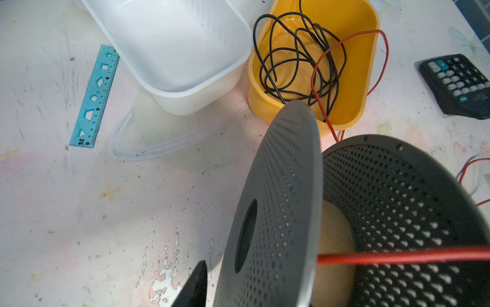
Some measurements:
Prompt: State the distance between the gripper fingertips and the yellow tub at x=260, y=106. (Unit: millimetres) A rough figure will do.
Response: Around 200 mm, I'd say.

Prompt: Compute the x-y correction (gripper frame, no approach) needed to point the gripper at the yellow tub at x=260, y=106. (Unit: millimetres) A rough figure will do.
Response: To center the yellow tub at x=260, y=106 on the tool axis, the gripper moves 35 mm right and 51 mm up.

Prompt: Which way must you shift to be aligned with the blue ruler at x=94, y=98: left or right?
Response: Left!

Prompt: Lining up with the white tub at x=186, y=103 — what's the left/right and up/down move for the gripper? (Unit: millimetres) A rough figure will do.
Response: Needs 65 mm left and 56 mm up to point at the white tub at x=186, y=103.

